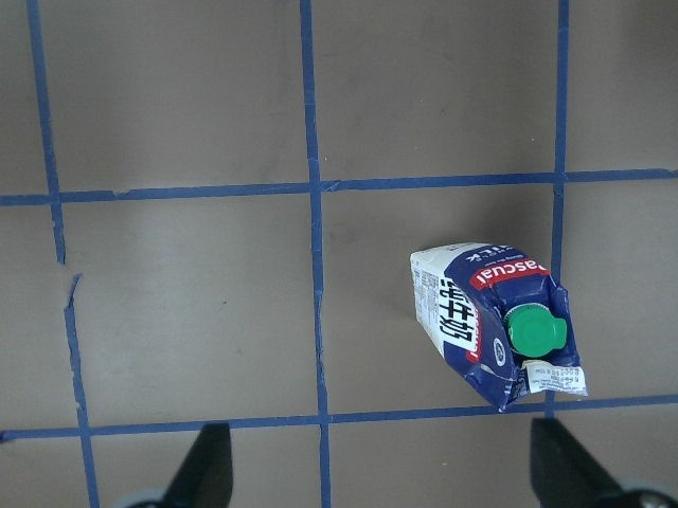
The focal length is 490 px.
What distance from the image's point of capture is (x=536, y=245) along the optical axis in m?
0.49

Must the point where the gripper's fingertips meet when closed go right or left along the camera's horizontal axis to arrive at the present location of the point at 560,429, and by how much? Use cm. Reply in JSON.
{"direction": "right", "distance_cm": 4.9}

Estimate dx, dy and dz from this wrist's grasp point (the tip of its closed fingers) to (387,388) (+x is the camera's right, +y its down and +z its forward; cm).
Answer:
(3.6, 8.2, 34.9)

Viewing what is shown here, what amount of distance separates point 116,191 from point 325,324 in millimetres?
238

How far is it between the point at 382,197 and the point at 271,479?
319 mm

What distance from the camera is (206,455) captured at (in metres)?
0.12

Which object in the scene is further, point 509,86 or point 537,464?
point 509,86

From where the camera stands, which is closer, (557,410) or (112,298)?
(112,298)

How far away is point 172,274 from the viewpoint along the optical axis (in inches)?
18.94

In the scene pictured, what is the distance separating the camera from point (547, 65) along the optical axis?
1.511 ft

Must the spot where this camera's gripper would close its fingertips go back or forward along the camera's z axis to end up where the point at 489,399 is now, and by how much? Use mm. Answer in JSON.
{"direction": "forward", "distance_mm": 155}

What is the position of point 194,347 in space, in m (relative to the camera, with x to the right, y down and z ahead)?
(-0.147, 0.094, 0.494)

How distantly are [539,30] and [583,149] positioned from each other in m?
0.12

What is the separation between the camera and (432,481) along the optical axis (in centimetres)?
52.8

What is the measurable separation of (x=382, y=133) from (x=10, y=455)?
1.651 feet

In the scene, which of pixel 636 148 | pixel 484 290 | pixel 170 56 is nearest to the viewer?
pixel 484 290

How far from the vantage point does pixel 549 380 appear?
0.984 ft

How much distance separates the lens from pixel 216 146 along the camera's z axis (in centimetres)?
46.2

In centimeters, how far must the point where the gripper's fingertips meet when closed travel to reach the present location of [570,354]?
19.2

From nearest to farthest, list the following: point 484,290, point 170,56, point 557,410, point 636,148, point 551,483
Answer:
point 551,483
point 484,290
point 170,56
point 636,148
point 557,410

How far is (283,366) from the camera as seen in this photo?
1.644 ft

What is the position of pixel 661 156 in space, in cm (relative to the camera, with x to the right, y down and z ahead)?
(31.3, -9.6, 48.0)

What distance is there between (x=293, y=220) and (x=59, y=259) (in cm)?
22.9

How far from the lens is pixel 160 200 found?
46.9 centimetres

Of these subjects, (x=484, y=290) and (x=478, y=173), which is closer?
(x=484, y=290)

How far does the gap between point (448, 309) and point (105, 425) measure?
0.37 meters

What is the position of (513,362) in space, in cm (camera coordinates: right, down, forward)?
(10.4, 6.6, 29.9)
